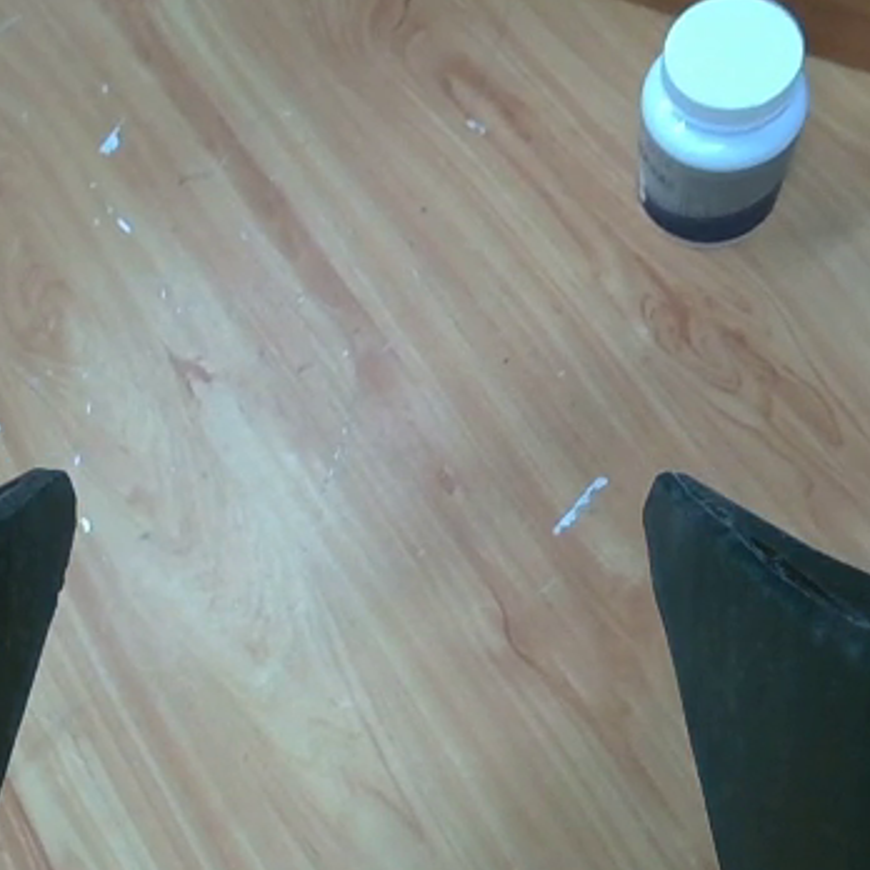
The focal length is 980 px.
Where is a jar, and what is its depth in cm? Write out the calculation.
Location: (723, 103)
Edges: (643, 118), (803, 118)
Span in the image = 803 - 643 = 160 px
Physical span ≈ 4.7 cm
Depth = focal length × physical span / span in the image = 980 × 4.7 / 160 = 28.8 cm
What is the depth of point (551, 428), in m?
0.35
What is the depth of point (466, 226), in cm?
37.7
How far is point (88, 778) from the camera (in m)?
0.34
